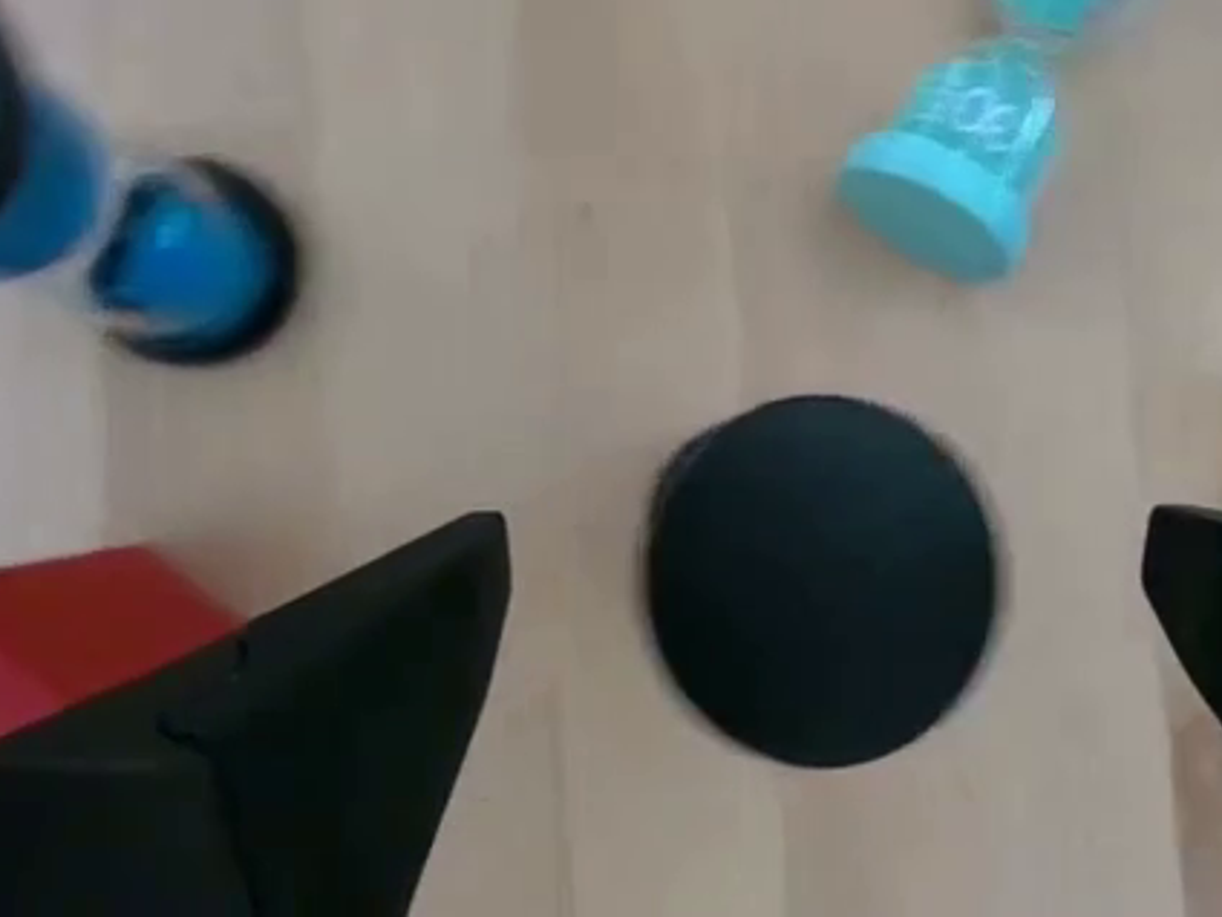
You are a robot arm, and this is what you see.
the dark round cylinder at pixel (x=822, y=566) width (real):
4.4 cm
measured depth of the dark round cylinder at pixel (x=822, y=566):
11.5 cm
